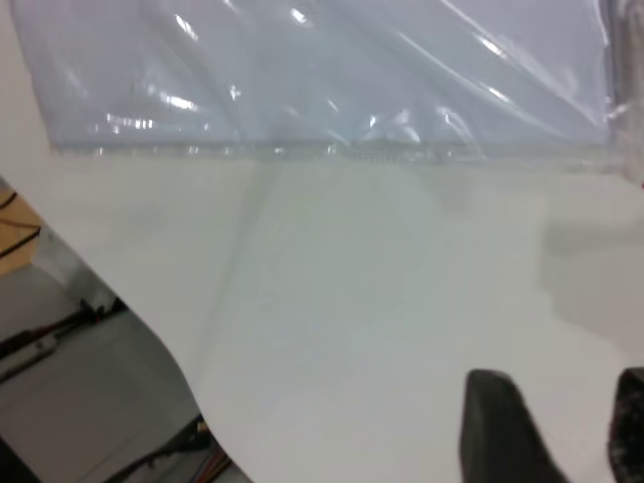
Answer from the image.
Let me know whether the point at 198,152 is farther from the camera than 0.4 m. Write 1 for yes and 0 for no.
0
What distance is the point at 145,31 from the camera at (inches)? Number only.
9
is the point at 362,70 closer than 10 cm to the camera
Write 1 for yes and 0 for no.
0
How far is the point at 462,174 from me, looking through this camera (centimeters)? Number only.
18
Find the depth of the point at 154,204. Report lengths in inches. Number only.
10
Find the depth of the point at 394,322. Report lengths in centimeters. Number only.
21
